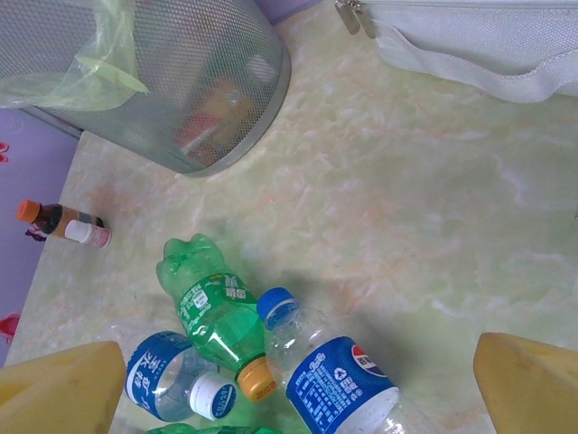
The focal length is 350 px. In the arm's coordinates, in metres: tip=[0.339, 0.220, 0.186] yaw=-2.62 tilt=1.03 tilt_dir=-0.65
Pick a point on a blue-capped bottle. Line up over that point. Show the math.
Blue-capped bottle: pixel (338, 391)
Going straight down, the gripper lands at: (446, 376)
Gap right in the picture ≈ -0.047 m
Gap up in the picture ≈ -0.007 m
Picture right, in the arm's axes = (cos(yaw), sin(yaw)) = (cos(-2.62), sin(-2.62)) = (-0.867, -0.498)
Picture up, in the arm's axes = (-sin(yaw), cos(yaw)) = (0.498, -0.867)
Move = gap right · picture right + gap up · picture up = -0.047 · (-0.867, -0.498) + (-0.007) · (0.498, -0.867) = (0.037, 0.029) m
New position = tip + move = (0.339, 0.220) + (0.037, 0.029) = (0.376, 0.249) m
Distance to move = √(0.037² + 0.029²) = 0.047 m
Lined up to begin with (within 0.02 m)? 0.047 ≥ 0.02, so no
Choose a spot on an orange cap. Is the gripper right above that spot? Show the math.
Orange cap: pixel (257, 384)
Going straight down, the gripper lands at: (446, 376)
Gap right in the picture ≈ -0.114 m
Gap up in the picture ≈ -0.001 m
Picture right, in the arm's axes = (cos(yaw), sin(yaw)) = (cos(-2.62), sin(-2.62)) = (-0.867, -0.498)
Picture up, in the arm's axes = (-sin(yaw), cos(yaw)) = (0.498, -0.867)
Move = gap right · picture right + gap up · picture up = -0.114 · (-0.867, -0.498) + (-0.001) · (0.498, -0.867) = (0.098, 0.058) m
New position = tip + move = (0.339, 0.220) + (0.098, 0.058) = (0.437, 0.278) m
Distance to move = √(0.098² + 0.058²) = 0.114 m
Lined up (within 0.02 m)? 0.114 ≥ 0.02, so no
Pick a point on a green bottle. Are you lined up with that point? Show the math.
Green bottle: pixel (215, 305)
Going straight down, the gripper lands at: (446, 376)
Gap right in the picture ≈ -0.143 m
Gap up in the picture ≈ 0.054 m
Picture right, in the arm's axes = (cos(yaw), sin(yaw)) = (cos(-2.62), sin(-2.62)) = (-0.867, -0.498)
Picture up, in the arm's axes = (-sin(yaw), cos(yaw)) = (0.498, -0.867)
Move = gap right · picture right + gap up · picture up = -0.143 · (-0.867, -0.498) + 0.054 · (0.498, -0.867) = (0.151, 0.024) m
New position = tip + move = (0.339, 0.220) + (0.151, 0.024) = (0.490, 0.244) m
Distance to move = √(0.151² + 0.024²) = 0.153 m
Lined up (within 0.02 m)? 0.153 ≥ 0.02, so no
